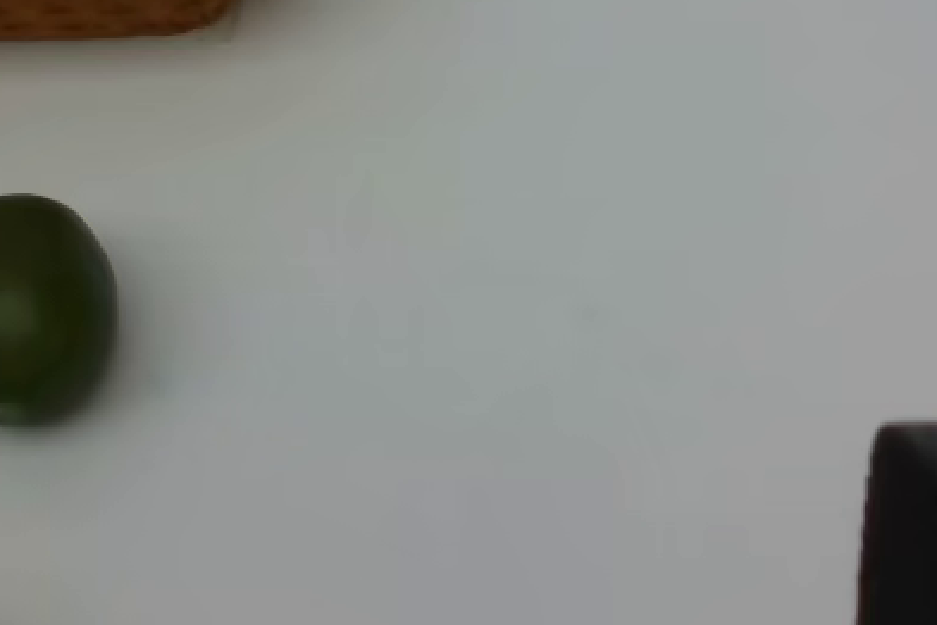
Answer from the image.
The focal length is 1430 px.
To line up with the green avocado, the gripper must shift left.
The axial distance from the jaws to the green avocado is 10.3 inches.
